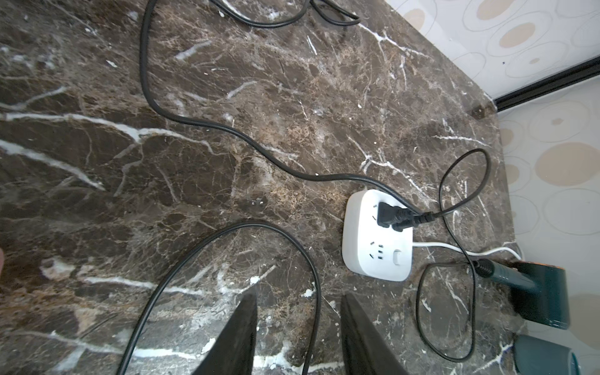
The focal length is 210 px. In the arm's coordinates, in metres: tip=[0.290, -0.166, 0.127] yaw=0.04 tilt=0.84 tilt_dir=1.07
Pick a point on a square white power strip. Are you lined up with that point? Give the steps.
Square white power strip: pixel (376, 247)
Where the gripper would land if lowered vertically: (234, 271)
Offset right in the picture ~ 0.155 m
Offset up in the picture ~ 0.018 m
Picture right, in the arm's axes = (cos(yaw), sin(yaw)) = (cos(0.04), sin(0.04)) = (0.999, 0.040)
Picture up, in the arm's axes = (-sin(yaw), cos(yaw)) = (-0.040, 0.999)
Move = offset right * picture right + offset up * picture up = 0.155 * (0.999, 0.040) + 0.018 * (-0.040, 0.999) = (0.154, 0.024) m
New position = tip + move = (0.290, -0.166) + (0.154, 0.024) = (0.444, -0.142) m
Distance to move = sqrt(0.154**2 + 0.024**2) = 0.156 m
Lined up (within 0.02 m)? 0.156 >= 0.02, so no
